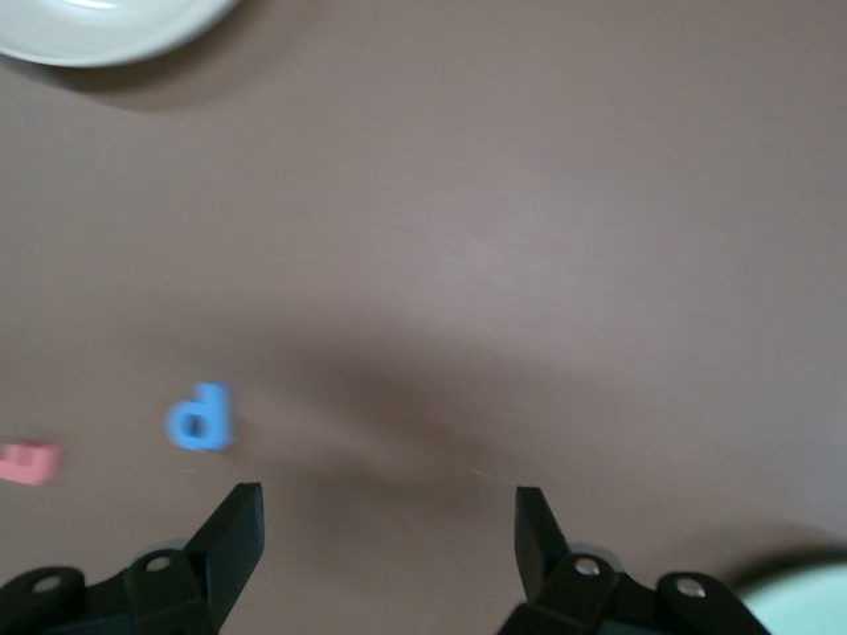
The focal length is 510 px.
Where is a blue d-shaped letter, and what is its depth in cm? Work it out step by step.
Location: (200, 418)
Edges: (199, 382), (199, 450)
Span in the image = 450 − 382 = 68 px
True span ≈ 3.3 cm
Depth = focal length × true span / span in the image = 510 × 3.3 / 68 = 24.8 cm
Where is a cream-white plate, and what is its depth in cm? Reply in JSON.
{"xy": [106, 27], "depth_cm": 25.0}
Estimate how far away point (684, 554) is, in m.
0.247
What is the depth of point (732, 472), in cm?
24.4
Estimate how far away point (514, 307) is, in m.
0.249
